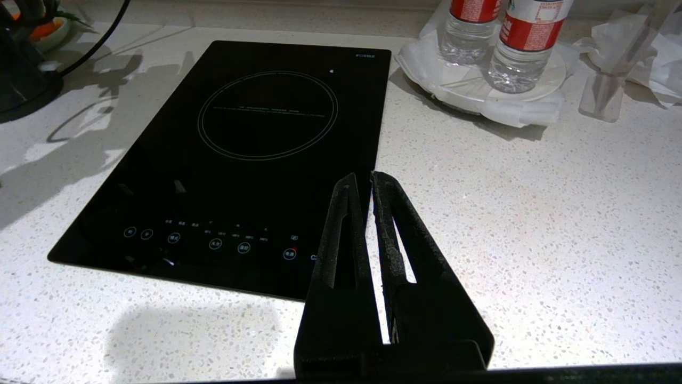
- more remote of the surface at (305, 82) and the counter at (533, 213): The surface at (305, 82).
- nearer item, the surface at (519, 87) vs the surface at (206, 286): The surface at (206, 286).
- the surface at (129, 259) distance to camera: 13.1 in.
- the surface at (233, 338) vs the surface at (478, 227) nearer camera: The surface at (233, 338).
